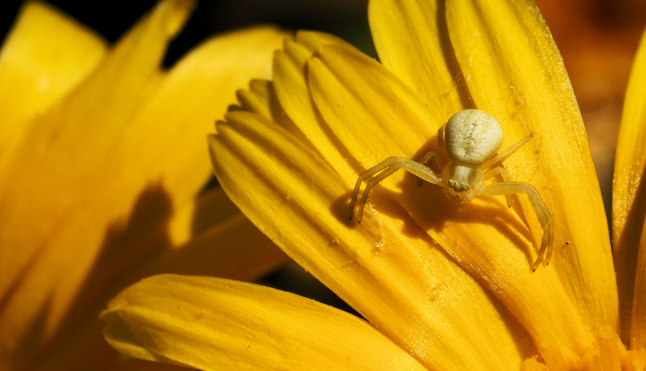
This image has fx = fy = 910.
(1) Find the depth of the white crab spider located at [465, 169].
Solution: Its depth is about 6.4 cm.
(2) Find the real distance, not the image one, between the spot at [544, 76] and the white crab spider located at [465, 169].
Solution: ~0.9 cm
(3) What's the distance to the spot at [544, 76] from the camera position?
Solution: It's 6.4 cm away.
